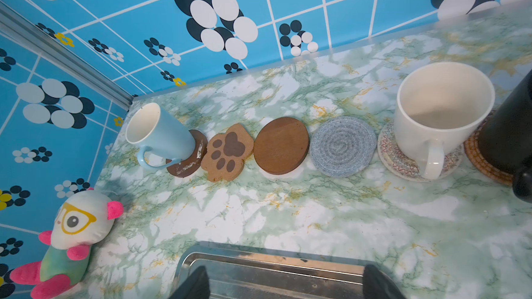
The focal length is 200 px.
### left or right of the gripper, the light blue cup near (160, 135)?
Left.

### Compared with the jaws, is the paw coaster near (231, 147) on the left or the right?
Left.

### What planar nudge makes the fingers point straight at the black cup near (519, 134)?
Right 24.6cm, up 1.7cm.

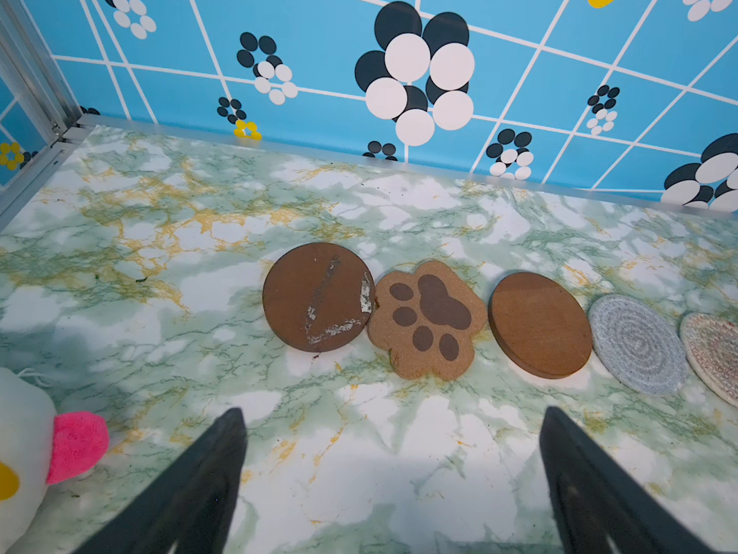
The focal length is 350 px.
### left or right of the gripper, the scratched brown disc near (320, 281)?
Left.

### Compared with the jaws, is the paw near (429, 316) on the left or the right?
Right.

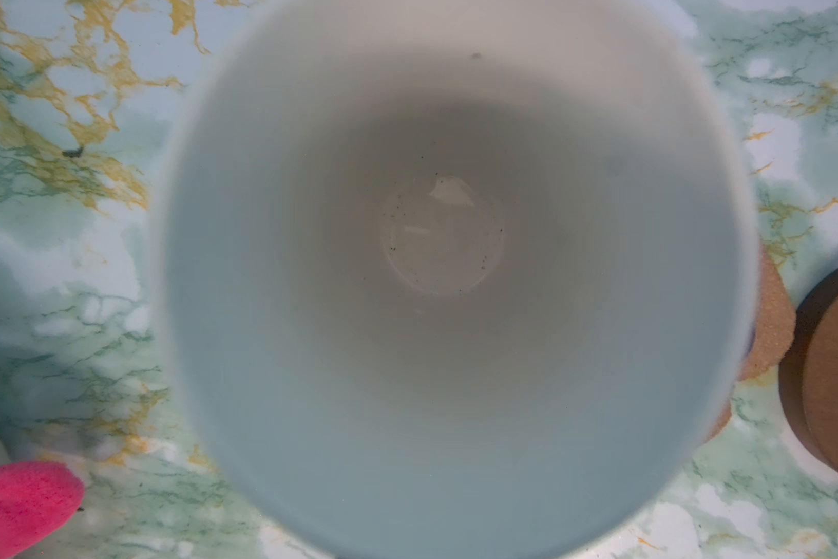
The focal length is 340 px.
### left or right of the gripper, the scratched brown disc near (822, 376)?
Right.

